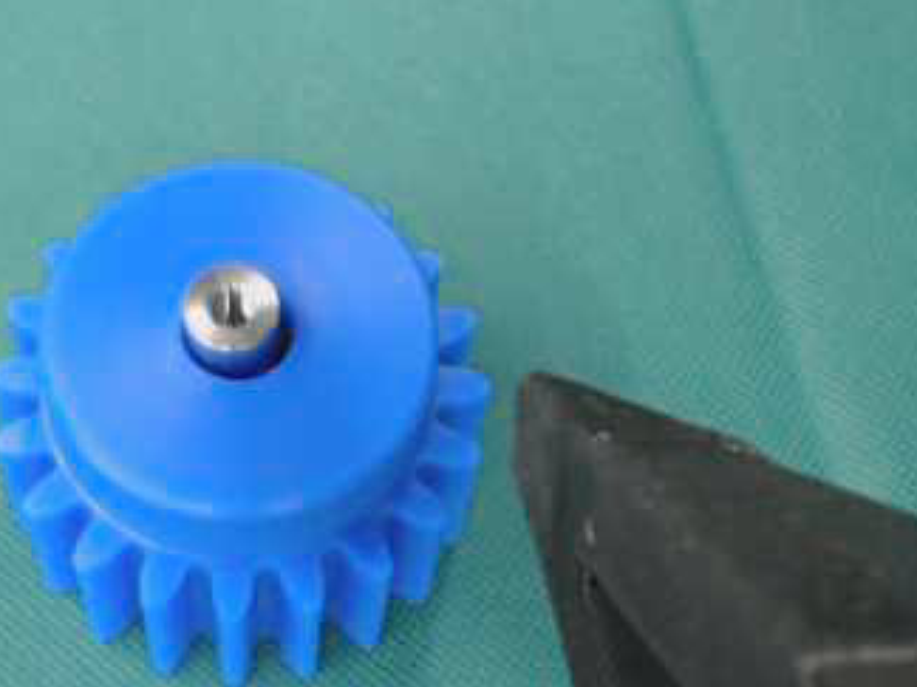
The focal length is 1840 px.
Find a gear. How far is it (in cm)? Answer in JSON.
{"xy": [233, 456], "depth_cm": 21.7}
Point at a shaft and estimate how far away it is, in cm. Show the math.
Location: (233, 312)
Endpoints: (236, 264), (236, 380)
Size in the image = 380 − 264 = 116 px
True size ≈ 1.4 cm
Depth = focal length × true size ÷ size in the image = 1840 × 1.4 ÷ 116 = 22.2 cm
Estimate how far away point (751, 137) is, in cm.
28.9
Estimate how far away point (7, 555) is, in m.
0.258
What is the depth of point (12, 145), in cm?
28.9
